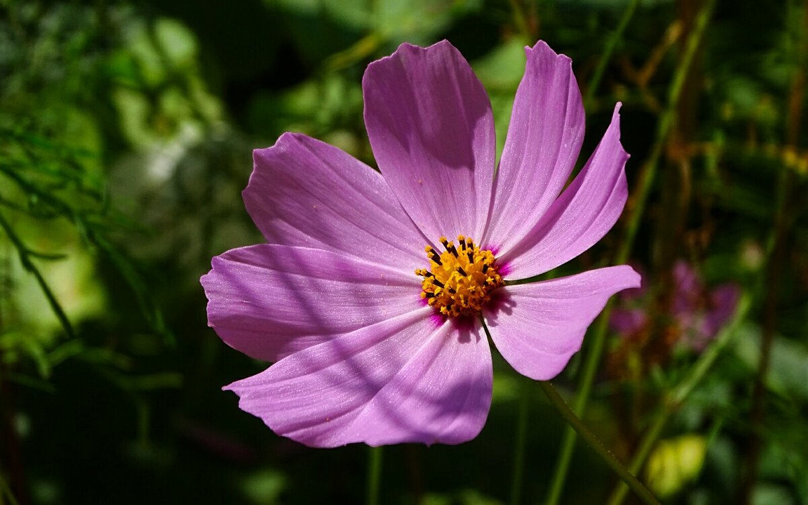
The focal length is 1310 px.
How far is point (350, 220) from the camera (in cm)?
20.6
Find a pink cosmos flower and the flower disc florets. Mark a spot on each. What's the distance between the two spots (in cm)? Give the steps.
Pink cosmos flower: at (379, 273), depth ≈ 20.7 cm
Flower disc florets: at (459, 277), depth ≈ 20.3 cm
Gap across the image ≈ 1.3 cm
Depth gap = 20.7 − 20.3 = 0.4 cm
Straight-line distance = √(gap across the image² + depth gap²) = √(1.3² + 0.4²) = 1.4 cm
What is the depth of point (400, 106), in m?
0.196
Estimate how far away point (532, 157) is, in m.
0.190
